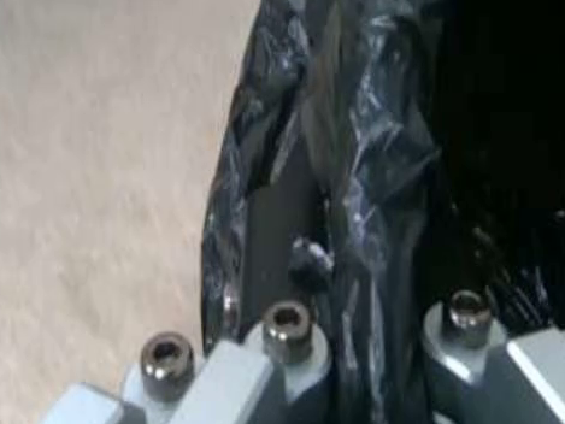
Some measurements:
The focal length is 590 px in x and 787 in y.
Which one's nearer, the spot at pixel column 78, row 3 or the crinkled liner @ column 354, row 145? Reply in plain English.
That would be the crinkled liner @ column 354, row 145.
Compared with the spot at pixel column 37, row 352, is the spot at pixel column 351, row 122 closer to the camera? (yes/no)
yes
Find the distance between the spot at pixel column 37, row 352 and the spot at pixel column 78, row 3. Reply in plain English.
Looks like 35.1 cm.
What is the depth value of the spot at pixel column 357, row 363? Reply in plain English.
The spot at pixel column 357, row 363 sits about 9.8 cm away.
